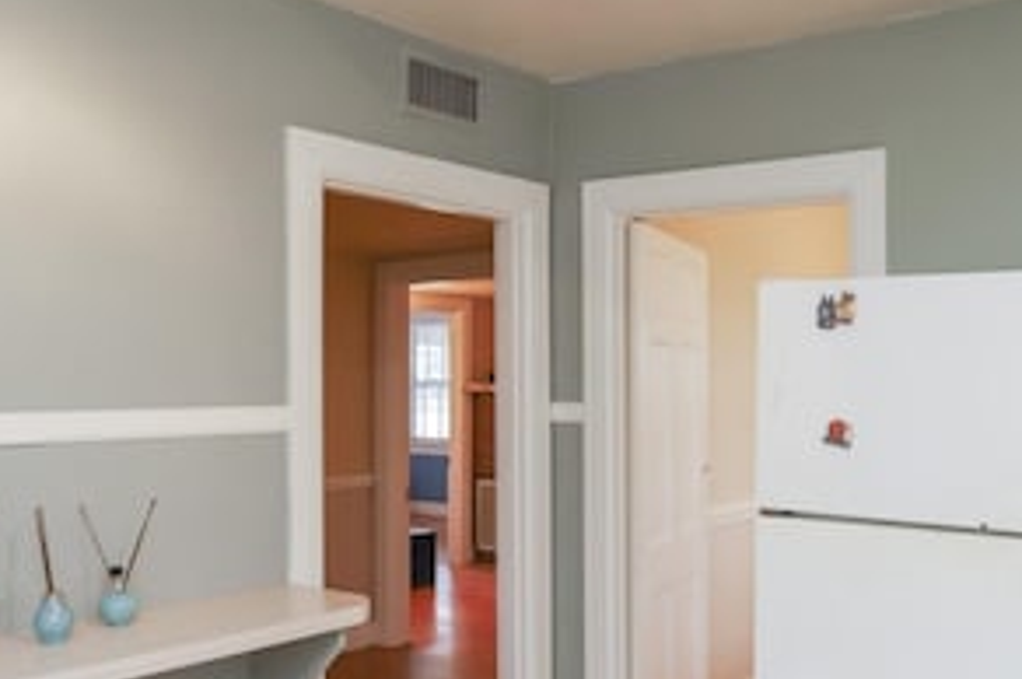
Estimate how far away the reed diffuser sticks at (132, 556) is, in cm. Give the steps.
Endpoints: (158, 496), (110, 584)
Physical size ≈ 22.1 cm
Apparent size = √((158 − 110)² + (584 − 496)²) = 100 px
Focal length ≈ 1080 px
Distance = focal length × physical size ÷ apparent size = 1080 × 22.1 ÷ 100 = 238.7 cm
